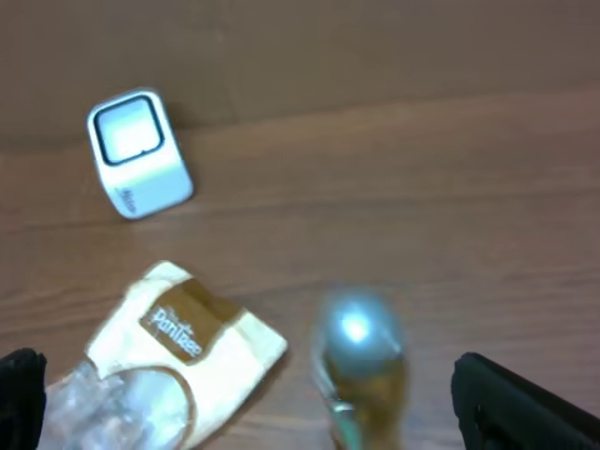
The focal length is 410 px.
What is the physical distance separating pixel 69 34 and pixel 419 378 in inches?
20.29

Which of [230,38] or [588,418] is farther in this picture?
[230,38]

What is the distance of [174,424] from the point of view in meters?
0.279

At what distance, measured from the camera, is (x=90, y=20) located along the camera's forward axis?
440 millimetres

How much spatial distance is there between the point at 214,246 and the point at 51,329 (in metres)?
0.179

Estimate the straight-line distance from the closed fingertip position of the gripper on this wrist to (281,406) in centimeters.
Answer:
23.5

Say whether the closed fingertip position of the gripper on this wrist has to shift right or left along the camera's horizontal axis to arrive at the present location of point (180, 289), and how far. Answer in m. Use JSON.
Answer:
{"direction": "left", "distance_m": 0.094}

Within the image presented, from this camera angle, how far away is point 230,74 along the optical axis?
0.486 meters

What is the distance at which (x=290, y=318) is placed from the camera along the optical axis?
35.2 centimetres

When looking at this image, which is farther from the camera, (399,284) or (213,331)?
(399,284)

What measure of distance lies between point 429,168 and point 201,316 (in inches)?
10.96

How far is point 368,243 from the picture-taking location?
0.390m

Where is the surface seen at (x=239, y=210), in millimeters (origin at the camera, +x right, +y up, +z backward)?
(-67, 16, -439)

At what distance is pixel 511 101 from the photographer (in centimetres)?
48.6

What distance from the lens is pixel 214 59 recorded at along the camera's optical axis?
1.546 feet

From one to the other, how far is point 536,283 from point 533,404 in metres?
0.309

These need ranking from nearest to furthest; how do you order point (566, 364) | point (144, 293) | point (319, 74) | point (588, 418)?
point (588, 418) → point (566, 364) → point (144, 293) → point (319, 74)

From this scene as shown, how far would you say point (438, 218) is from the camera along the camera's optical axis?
397 mm

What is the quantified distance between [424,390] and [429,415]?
1.7 cm

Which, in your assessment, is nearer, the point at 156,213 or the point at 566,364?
the point at 566,364

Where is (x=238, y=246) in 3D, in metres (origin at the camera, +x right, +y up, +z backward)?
(-0.063, -0.022, -0.408)

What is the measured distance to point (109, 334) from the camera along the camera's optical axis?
320 mm

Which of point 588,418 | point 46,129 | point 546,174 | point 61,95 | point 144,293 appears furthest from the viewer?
point 46,129

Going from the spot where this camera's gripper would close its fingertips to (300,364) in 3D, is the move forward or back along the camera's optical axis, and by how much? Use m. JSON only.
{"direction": "forward", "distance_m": 0.231}

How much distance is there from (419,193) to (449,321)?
0.139 metres

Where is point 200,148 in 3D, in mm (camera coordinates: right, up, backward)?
(-130, 100, -518)

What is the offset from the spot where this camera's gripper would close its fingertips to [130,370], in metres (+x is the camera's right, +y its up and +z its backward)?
(-0.122, -0.079, -0.210)
